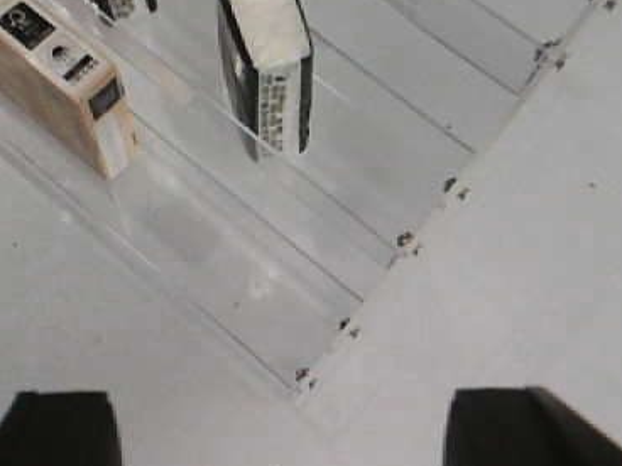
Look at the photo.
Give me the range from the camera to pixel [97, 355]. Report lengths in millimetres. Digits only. 385
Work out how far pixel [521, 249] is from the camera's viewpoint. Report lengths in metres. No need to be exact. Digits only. 0.42
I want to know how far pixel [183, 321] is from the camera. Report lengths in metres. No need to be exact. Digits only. 0.39
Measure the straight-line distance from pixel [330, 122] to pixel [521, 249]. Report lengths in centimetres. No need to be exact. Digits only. 12
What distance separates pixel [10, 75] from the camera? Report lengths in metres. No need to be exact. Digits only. 0.37
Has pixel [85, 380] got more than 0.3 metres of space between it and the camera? yes
